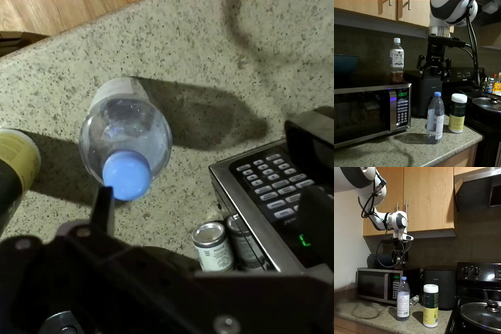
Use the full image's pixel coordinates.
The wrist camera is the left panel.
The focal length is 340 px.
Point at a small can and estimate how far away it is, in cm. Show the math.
Pixel: (214, 255)
Opposite edges: (196, 253), (229, 243)
Apparent size = sqrt((229 - 196)^2 + (253 - 243)^2) = 34 px
Physical size ≈ 4.9 cm
Depth = focal length * physical size / apparent size = 340 * 4.9 / 34 = 49.0 cm
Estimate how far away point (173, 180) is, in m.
0.50
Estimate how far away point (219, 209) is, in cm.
52.1
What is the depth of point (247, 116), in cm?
47.4
